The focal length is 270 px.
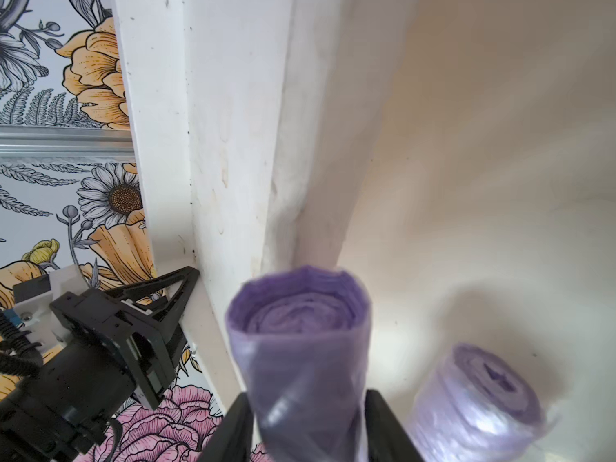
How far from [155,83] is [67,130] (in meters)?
0.42

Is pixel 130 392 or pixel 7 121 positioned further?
pixel 7 121

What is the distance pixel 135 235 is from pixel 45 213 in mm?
132

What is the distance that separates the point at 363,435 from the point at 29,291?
285mm

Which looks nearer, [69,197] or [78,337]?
[78,337]

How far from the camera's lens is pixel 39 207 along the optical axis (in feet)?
1.48

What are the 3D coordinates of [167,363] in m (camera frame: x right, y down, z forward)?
(-0.111, 0.097, 0.210)

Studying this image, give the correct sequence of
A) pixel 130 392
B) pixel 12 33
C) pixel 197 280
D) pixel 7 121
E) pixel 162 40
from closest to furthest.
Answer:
pixel 162 40, pixel 130 392, pixel 197 280, pixel 12 33, pixel 7 121

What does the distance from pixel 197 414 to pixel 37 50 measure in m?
0.54

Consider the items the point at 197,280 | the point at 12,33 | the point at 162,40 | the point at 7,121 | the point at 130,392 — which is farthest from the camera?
the point at 7,121

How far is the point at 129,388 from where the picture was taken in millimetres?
194

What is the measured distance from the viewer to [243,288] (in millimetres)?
74

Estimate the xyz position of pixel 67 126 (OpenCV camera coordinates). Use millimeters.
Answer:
(-399, -160, 462)

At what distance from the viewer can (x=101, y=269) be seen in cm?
46.4

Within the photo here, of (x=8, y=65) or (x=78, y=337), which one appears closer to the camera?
(x=78, y=337)

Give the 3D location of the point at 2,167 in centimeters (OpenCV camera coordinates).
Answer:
(-48.9, -9.4, 44.3)

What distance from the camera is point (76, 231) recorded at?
46.3 centimetres

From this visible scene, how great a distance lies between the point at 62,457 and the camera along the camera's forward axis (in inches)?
6.33

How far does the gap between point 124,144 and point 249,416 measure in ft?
1.86

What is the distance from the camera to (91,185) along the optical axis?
0.49 meters

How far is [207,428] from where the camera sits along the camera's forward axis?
471 mm

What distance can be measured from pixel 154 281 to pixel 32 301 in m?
0.09

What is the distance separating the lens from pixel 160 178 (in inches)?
8.70
